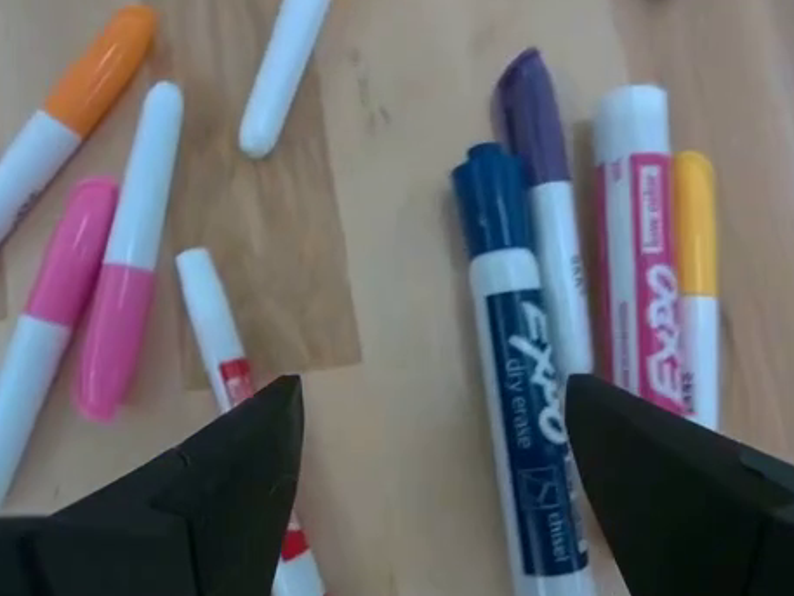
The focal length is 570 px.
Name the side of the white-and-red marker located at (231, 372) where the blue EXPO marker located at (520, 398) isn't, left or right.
left
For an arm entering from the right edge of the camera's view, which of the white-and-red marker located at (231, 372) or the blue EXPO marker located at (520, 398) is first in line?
the blue EXPO marker
